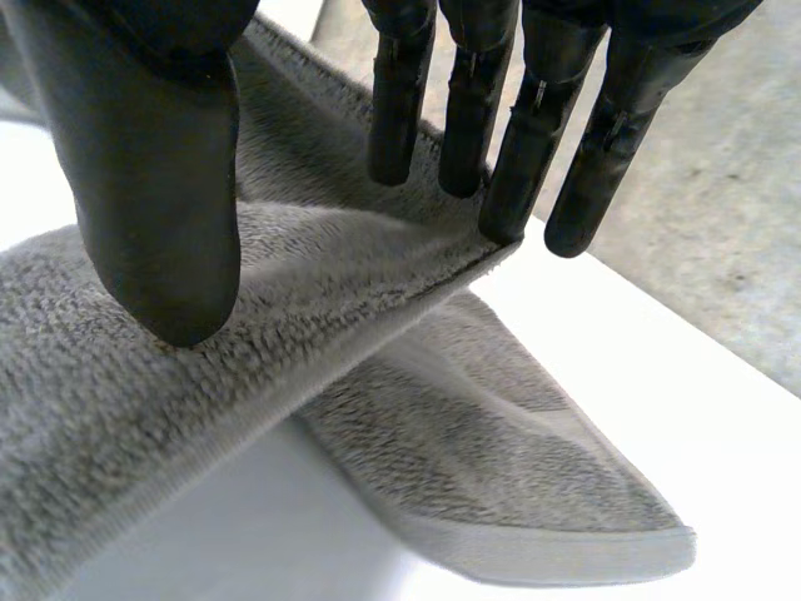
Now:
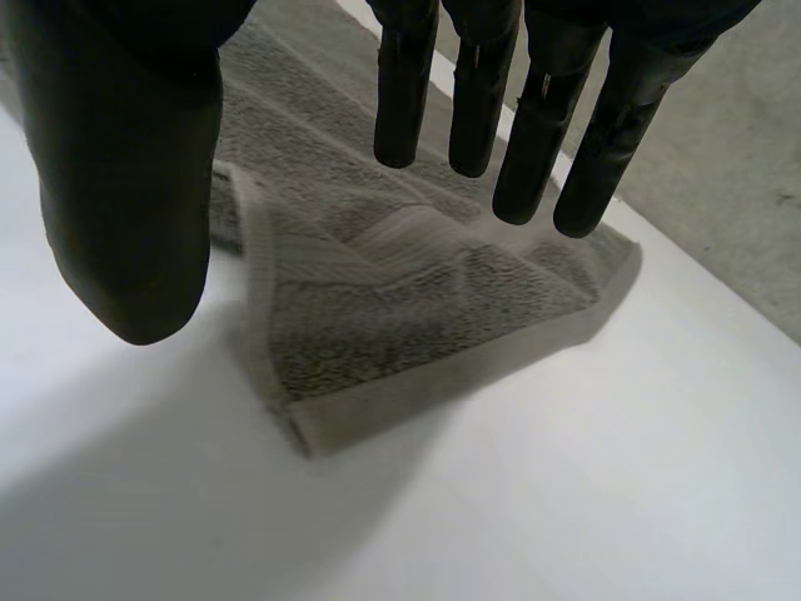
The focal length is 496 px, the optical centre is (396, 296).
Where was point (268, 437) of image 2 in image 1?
out of view
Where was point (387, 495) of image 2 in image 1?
out of view
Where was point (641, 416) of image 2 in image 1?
out of view
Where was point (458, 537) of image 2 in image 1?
out of view
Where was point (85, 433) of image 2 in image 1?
out of view
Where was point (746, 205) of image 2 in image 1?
out of view
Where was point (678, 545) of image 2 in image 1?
out of view
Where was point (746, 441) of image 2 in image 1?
out of view
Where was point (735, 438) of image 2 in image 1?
out of view
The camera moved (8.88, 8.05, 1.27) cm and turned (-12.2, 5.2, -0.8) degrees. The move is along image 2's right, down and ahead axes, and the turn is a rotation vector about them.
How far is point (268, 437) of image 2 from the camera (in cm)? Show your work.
Match in image 1: out of view, so can't triangulate
Depth: about 14.9 cm
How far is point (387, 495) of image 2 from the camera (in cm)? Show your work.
Match in image 1: out of view, so can't triangulate
Depth: about 15.6 cm
